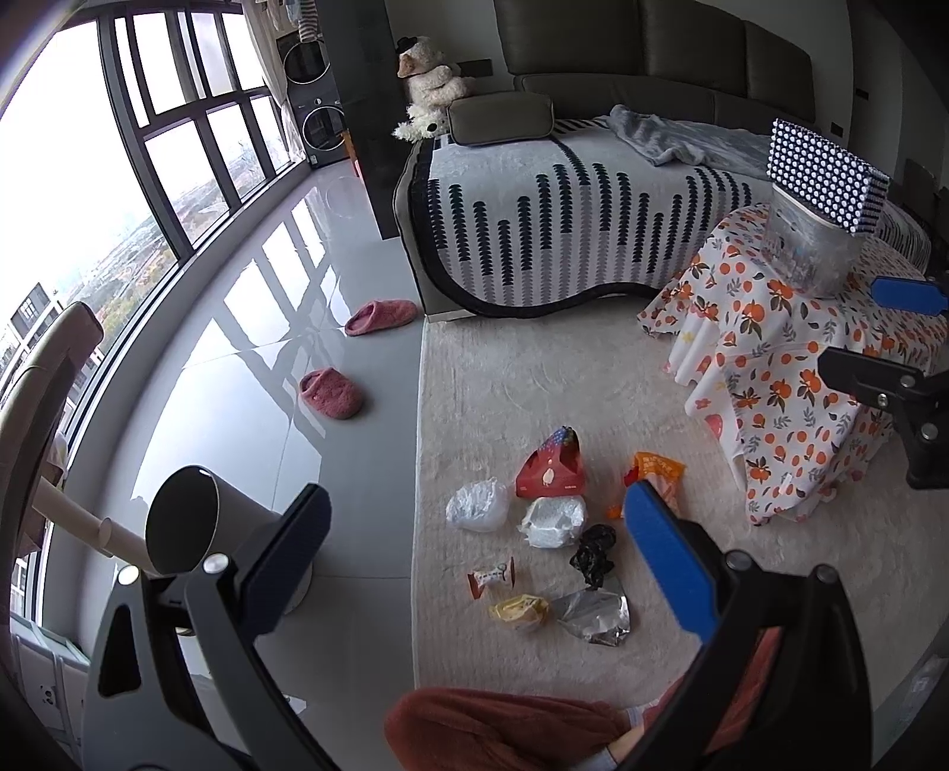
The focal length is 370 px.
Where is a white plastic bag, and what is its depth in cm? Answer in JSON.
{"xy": [478, 505], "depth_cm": 63.2}
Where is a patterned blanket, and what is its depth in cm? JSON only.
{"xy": [564, 208], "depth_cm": 71.4}
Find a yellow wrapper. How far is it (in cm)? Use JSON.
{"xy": [519, 612], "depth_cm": 49.6}
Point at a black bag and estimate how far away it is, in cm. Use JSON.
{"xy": [594, 555], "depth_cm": 54.2}
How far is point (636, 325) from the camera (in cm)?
93.8
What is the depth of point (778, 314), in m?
0.41
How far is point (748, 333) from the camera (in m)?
0.44
